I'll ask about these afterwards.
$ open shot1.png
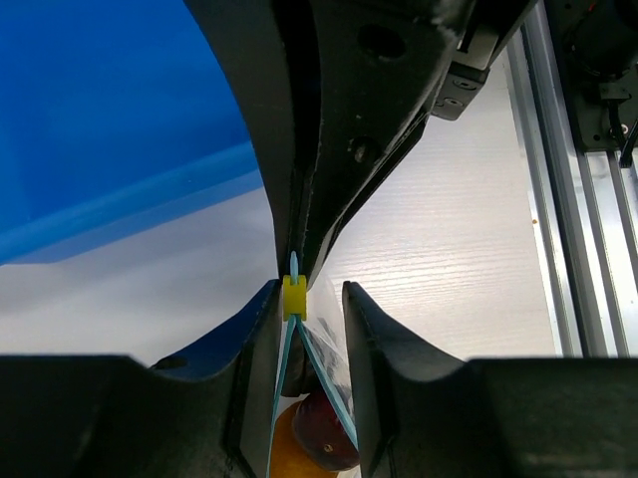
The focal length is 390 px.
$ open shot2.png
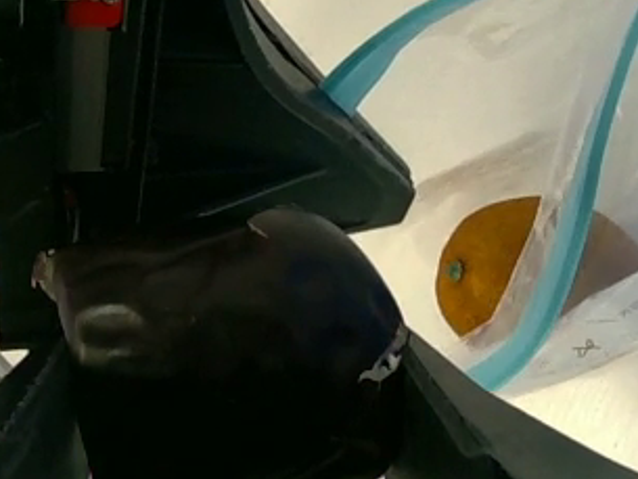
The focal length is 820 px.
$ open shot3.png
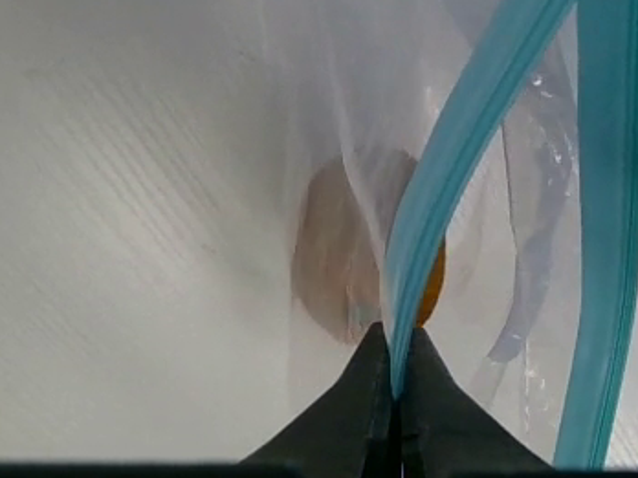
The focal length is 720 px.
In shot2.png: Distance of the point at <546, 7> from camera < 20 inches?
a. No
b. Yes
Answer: b.
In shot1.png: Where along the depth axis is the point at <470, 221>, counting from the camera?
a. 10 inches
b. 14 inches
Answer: b.
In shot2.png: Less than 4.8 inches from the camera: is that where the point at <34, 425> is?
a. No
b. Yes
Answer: b.
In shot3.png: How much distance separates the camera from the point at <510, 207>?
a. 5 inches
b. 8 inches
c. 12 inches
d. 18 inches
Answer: c.
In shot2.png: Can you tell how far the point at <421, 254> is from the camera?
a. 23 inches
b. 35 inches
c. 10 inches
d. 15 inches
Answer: d.
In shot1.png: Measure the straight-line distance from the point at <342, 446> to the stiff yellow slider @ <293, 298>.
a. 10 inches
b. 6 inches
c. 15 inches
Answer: b.
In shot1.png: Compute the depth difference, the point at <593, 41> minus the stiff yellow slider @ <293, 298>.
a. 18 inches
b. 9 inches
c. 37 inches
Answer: b.
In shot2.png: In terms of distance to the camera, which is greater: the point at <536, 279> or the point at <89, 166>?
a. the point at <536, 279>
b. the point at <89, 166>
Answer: a.
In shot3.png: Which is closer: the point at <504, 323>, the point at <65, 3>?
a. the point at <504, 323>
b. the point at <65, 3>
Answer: b.
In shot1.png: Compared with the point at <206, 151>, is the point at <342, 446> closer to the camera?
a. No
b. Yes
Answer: b.
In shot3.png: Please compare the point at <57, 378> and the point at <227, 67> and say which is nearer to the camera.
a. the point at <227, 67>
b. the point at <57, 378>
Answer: a.
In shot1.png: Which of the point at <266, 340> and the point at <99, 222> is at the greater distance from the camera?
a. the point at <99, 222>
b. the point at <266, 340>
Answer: a.
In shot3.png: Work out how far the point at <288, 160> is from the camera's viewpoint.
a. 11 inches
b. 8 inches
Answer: a.
